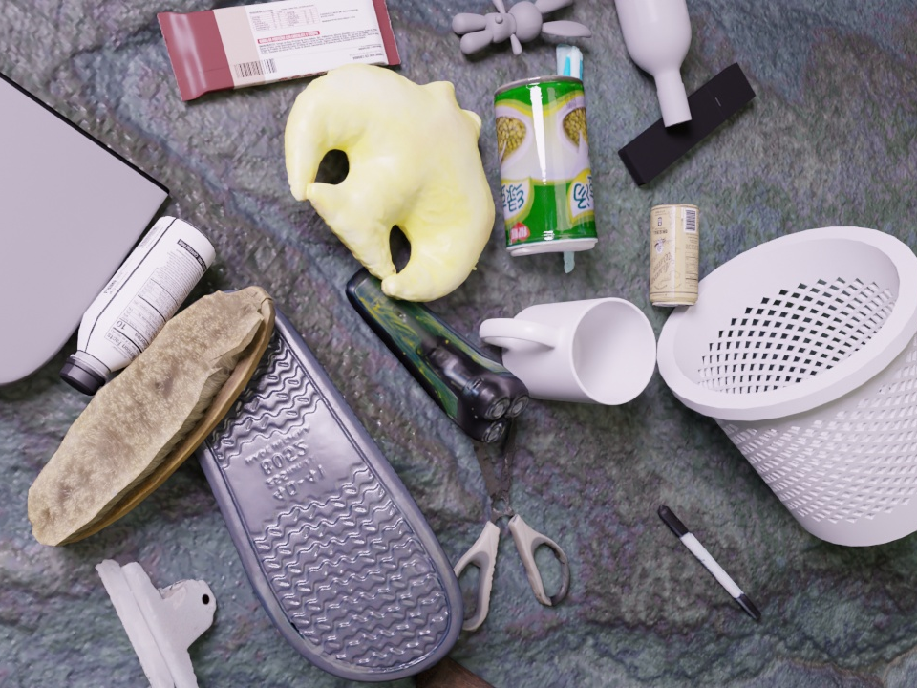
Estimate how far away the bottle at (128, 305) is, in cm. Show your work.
Opposite edges: (196, 228), (72, 387)
True size across the view ~ 12.0 cm
Size in the image = sqrt((196 - 72)**2 + (387 - 228)**2) = 202 px
Focal length ~ 880 px
Distance from the camera = focal length * true size / size in the image = 880 * 12.0 / 202 = 52.3 cm
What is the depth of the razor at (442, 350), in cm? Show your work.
Opposite edges: (346, 284), (511, 423)
True size across the view ~ 15.0 cm
Size in the image = sqrt((511 - 346)**2 + (423 - 284)**2) = 216 px
Distance from the camera = focal length * true size / size in the image = 880 * 15.0 / 216 = 61.1 cm
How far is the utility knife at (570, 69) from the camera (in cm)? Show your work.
Opposite edges: (569, 45), (569, 273)
True size across the view ~ 17.7 cm
Size in the image = 273 - 45 = 228 px
Distance from the camera = focal length * true size / size in the image = 880 * 17.7 / 228 = 68.3 cm
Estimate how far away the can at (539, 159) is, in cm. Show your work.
Opposite edges: (554, 76), (570, 266)
True size across the view ~ 14.0 cm
Size in the image = sqrt((570 - 554)**2 + (266 - 76)**2) = 191 px
Distance from the camera = focal length * true size / size in the image = 880 * 14.0 / 191 = 64.5 cm
